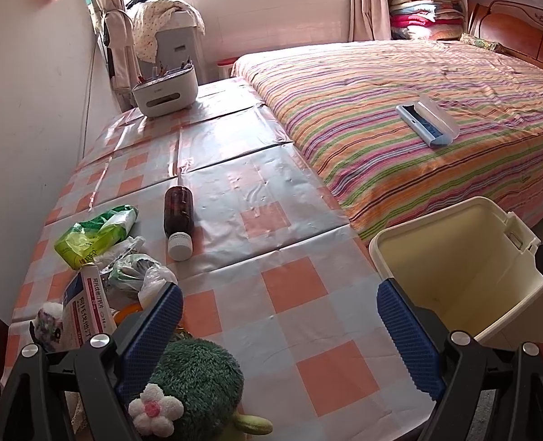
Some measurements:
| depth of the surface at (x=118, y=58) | 128.5 cm |
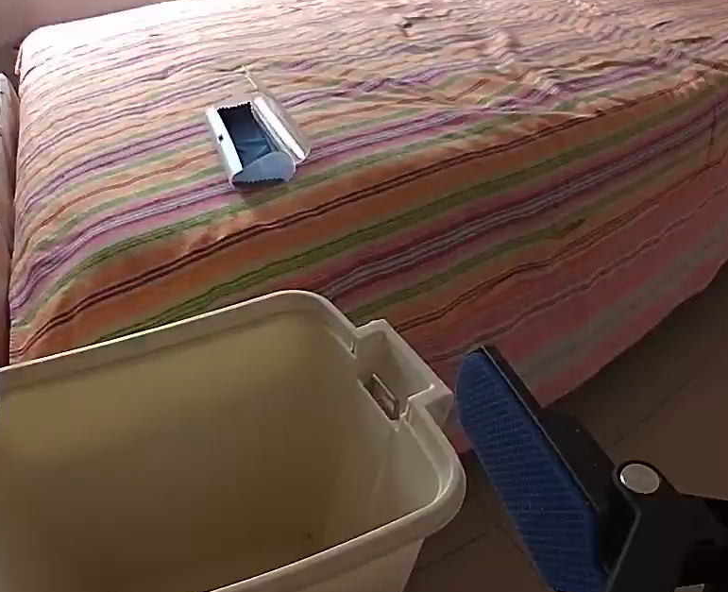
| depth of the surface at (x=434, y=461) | 24.8 cm |
